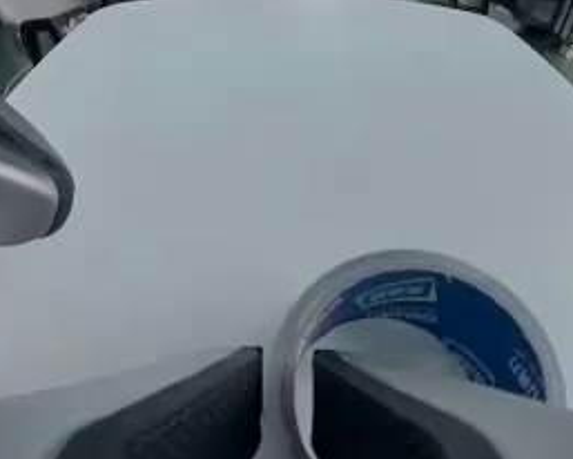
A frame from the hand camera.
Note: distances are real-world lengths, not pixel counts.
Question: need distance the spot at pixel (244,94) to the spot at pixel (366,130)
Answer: About 10.3 centimetres

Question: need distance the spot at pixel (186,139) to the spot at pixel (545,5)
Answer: About 346.7 centimetres

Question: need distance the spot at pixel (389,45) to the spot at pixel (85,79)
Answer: About 30.5 centimetres

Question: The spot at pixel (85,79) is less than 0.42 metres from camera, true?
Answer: Yep

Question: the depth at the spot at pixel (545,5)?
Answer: About 207.8 centimetres

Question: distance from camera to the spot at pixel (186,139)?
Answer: About 22.5 centimetres

